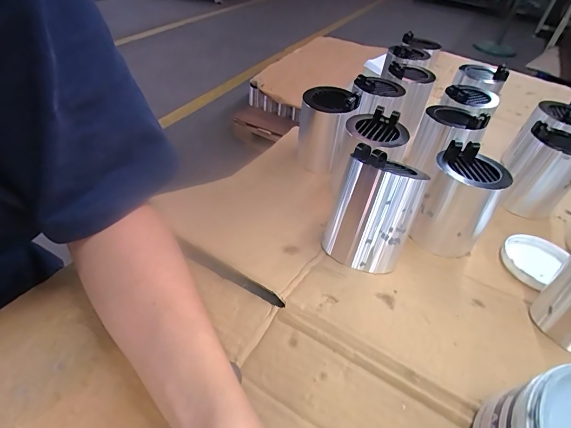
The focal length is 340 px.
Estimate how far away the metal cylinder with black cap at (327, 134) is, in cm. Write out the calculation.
Endpoints: (334, 87), (313, 172)
Actual size: about 14.1 cm
Size in pixels = sqrt((334 - 313)^2 + (172 - 87)^2) = 88 px
Depth = focal length * actual size / size in pixels = 340 * 14.1 / 88 = 54.5 cm
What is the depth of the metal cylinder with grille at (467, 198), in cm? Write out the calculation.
Endpoints: (478, 143), (418, 243)
Actual size: about 15.0 cm
Size in pixels = sqrt((478 - 418)^2 + (243 - 143)^2) = 117 px
Depth = focal length * actual size / size in pixels = 340 * 15.0 / 117 = 43.6 cm
